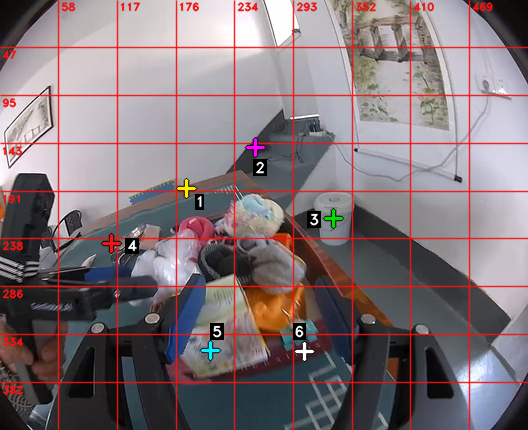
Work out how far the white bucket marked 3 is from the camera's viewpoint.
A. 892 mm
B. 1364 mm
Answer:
B.
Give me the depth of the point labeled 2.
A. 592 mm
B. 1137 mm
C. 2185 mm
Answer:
C.
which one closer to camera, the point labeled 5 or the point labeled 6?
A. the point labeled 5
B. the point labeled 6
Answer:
A.
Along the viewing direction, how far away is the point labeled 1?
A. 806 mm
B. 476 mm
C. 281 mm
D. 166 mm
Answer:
A.
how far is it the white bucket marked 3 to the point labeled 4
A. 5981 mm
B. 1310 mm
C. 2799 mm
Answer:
B.
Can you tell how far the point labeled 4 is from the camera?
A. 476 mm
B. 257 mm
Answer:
A.
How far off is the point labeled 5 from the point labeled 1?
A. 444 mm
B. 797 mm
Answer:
B.
